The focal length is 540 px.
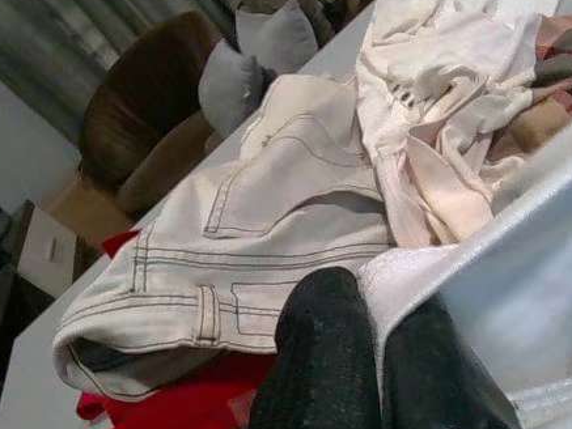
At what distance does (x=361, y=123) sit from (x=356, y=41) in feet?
0.958

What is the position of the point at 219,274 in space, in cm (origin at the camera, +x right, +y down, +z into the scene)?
(-4.1, 3.7, 32.7)

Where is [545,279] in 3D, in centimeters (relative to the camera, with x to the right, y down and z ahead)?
(4.6, 1.2, 9.2)

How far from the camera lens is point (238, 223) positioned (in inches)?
14.34

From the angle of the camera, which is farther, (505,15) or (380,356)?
(505,15)

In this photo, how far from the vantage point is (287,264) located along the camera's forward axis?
1.125ft

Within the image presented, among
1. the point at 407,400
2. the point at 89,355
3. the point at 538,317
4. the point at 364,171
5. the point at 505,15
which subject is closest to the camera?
the point at 407,400

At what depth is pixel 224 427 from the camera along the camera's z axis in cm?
31.1

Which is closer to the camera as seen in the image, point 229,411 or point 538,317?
point 538,317

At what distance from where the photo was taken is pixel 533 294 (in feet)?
0.300

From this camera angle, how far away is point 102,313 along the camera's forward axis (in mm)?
291

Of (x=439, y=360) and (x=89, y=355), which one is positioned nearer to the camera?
(x=439, y=360)

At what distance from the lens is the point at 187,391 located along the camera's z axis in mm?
316

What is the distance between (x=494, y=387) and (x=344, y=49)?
0.736 meters

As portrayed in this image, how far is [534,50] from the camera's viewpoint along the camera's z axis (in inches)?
15.99

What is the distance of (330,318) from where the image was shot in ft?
0.236

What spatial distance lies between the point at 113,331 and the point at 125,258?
0.179ft

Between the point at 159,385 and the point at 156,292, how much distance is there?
62mm

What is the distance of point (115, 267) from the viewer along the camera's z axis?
0.320 metres

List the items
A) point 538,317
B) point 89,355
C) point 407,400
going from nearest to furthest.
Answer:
point 407,400 → point 538,317 → point 89,355

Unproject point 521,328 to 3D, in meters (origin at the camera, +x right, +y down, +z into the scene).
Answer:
(0.042, 0.020, 0.091)

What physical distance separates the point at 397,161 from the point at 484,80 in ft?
0.306

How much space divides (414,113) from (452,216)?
140 millimetres
